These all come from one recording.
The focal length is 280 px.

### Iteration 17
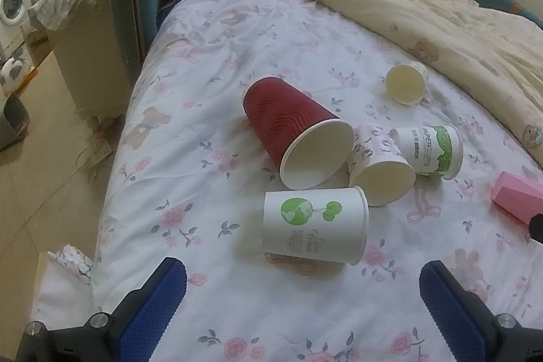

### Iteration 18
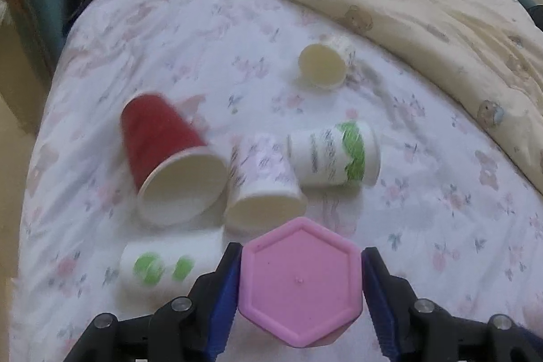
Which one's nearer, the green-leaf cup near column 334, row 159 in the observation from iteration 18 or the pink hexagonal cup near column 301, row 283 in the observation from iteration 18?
pink hexagonal cup
